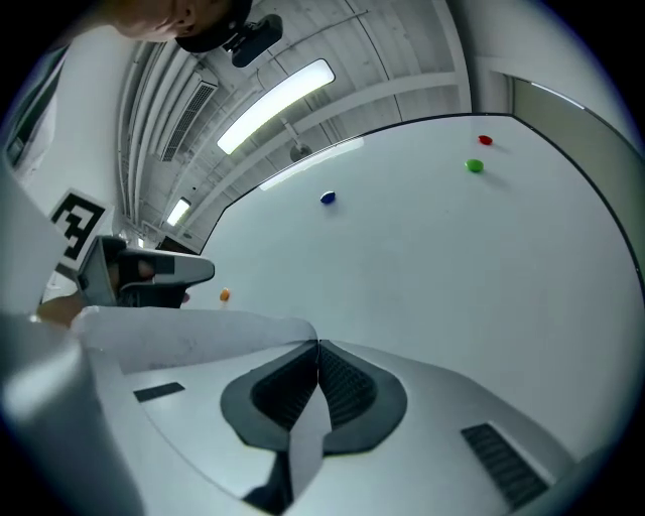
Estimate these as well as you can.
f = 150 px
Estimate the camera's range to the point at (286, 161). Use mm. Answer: 1558 mm.
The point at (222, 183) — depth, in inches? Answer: 72.1 in.
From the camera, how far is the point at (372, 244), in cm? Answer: 18.7 cm.
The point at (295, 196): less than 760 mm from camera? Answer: Yes.
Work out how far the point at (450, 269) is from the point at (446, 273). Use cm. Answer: 0.6 cm.
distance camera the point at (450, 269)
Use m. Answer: 0.127 m.
